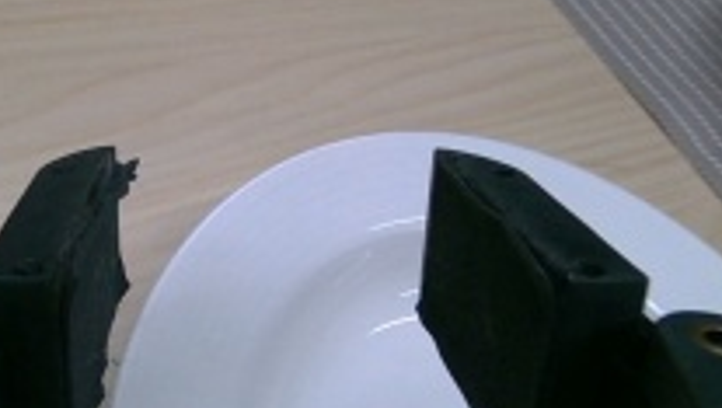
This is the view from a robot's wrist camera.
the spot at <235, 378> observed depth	18 centimeters
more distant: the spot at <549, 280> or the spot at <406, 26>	The spot at <406, 26>
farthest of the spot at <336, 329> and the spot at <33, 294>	The spot at <336, 329>
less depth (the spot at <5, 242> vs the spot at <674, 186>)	The spot at <5, 242>
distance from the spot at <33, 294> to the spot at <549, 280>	5 centimeters
